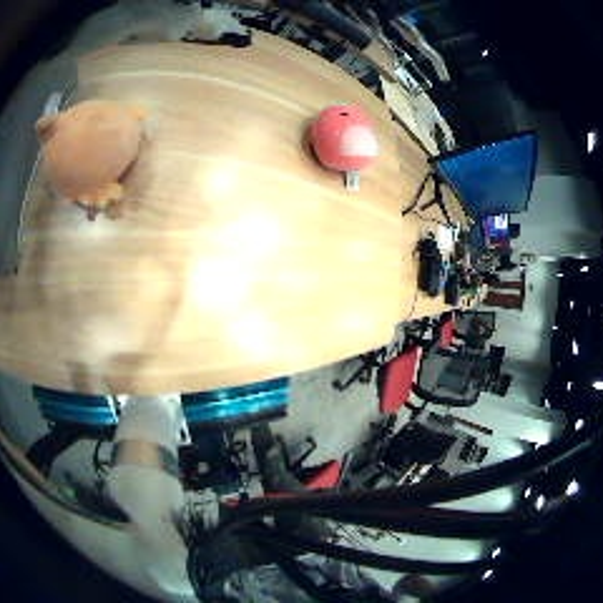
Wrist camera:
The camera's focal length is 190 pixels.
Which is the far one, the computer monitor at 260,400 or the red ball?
The computer monitor.

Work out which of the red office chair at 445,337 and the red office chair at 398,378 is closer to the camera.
The red office chair at 398,378.

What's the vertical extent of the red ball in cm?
Approx. 9.0 centimeters.

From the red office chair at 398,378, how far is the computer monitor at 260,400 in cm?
Approx. 107.7 centimeters.

